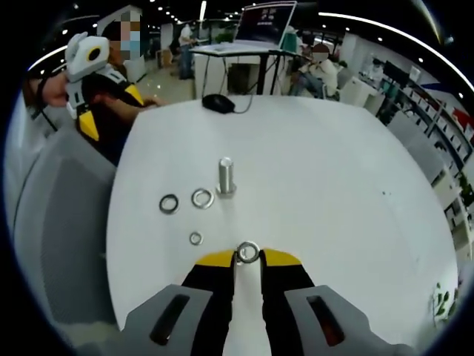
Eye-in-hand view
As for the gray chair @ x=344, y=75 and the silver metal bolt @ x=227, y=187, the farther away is the gray chair.
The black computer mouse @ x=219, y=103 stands 3cm high.
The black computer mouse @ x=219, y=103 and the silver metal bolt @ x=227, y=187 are 28cm apart.
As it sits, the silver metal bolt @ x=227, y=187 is 7cm tall.
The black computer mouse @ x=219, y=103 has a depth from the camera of 40cm.
